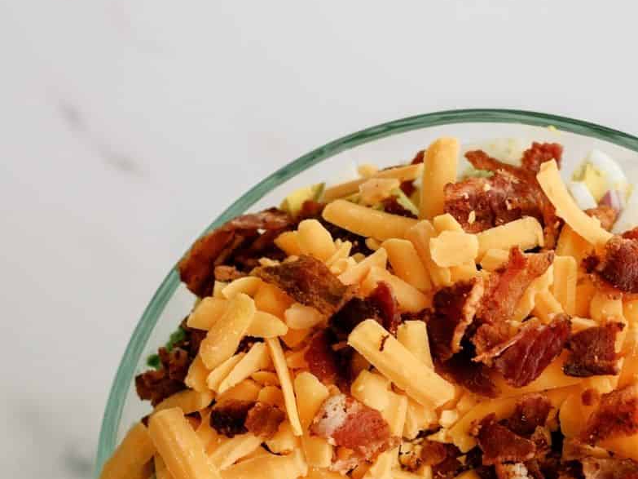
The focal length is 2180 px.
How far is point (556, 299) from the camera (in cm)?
55.4
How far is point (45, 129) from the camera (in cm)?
71.6
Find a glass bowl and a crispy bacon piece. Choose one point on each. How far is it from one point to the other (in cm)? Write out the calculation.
Glass bowl: at (576, 145), depth ≈ 65.6 cm
Crispy bacon piece: at (232, 246), depth ≈ 58.6 cm
Difference in the image plane ≈ 10.1 cm
Depth difference = 65.6 - 58.6 = 7.0 cm
Distance = sqrt(difference in the image plane^2 + depth difference^2) = sqrt(10.1^2 + 7.0^2) = 12.3 cm
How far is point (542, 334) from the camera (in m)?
0.54
